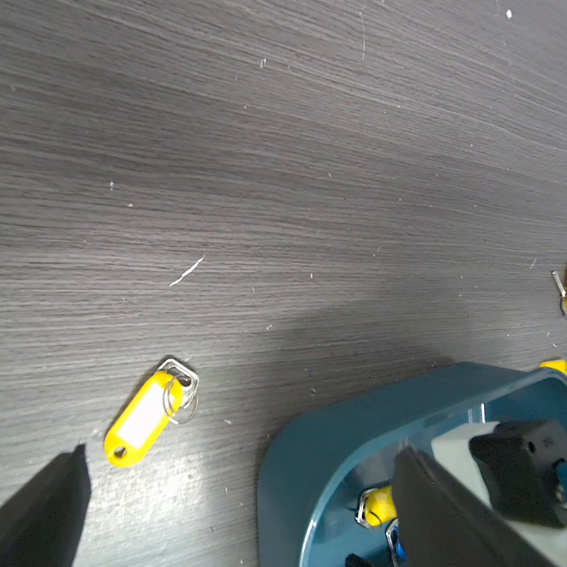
How wide does the yellow-tagged key at (137, 428) measure? Report lengths in mm.
Answer:
22 millimeters
